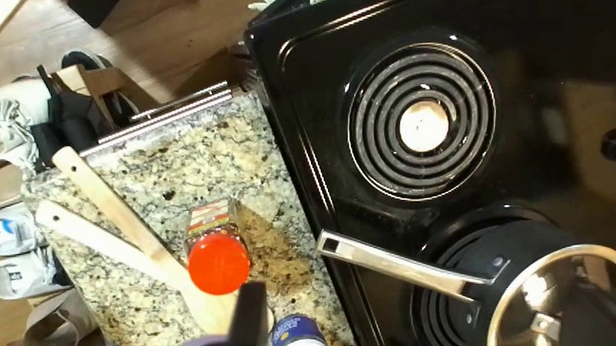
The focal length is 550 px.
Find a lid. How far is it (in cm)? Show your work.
Pixel: (218, 260)
Endpoints: (209, 234), (227, 293)
Apparent size = √((227 − 209)² + (293 − 234)²) = 62 px
Physical size ≈ 5.7 cm
Depth = focal length × physical size ÷ apparent size = 550 × 5.7 ÷ 62 = 50.6 cm
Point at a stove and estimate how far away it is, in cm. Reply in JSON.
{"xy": [450, 89], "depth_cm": 57.0}
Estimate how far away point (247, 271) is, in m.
0.50
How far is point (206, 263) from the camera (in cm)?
49.6
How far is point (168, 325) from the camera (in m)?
0.67
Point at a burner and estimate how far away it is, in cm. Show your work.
Pixel: (423, 102)
Endpoints: (404, 47), (440, 194)
Apparent size = √((440 − 404)² + (194 − 47)²) = 151 px
Physical size ≈ 16.1 cm
Depth = focal length × physical size ÷ apparent size = 550 × 16.1 ÷ 151 = 58.6 cm
